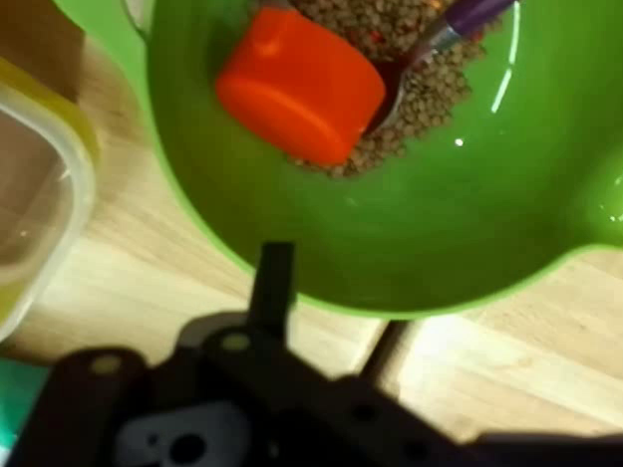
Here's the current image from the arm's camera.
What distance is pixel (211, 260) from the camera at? 361 millimeters
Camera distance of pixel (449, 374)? 392 millimeters
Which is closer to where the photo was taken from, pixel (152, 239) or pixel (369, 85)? pixel (369, 85)
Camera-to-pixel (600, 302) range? 380 millimeters
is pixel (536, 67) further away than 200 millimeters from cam yes
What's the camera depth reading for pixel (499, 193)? 319 millimeters
